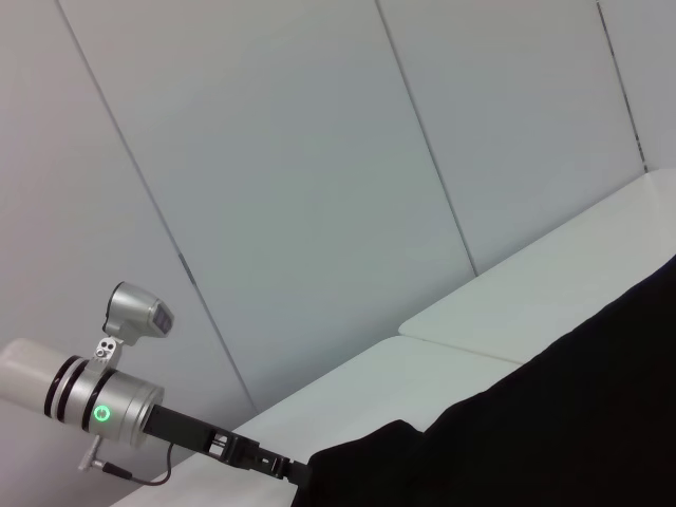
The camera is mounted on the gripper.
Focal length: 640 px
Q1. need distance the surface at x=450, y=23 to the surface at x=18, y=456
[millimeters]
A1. It's about 831mm.

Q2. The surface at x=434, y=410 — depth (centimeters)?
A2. Looks like 66.1cm.

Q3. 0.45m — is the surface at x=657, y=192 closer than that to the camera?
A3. no

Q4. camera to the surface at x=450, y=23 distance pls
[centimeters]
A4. The depth is 95.4cm.

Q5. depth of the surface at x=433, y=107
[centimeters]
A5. It's 95.9cm away.

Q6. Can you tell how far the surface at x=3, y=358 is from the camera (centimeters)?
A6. I'd say 52.5cm.

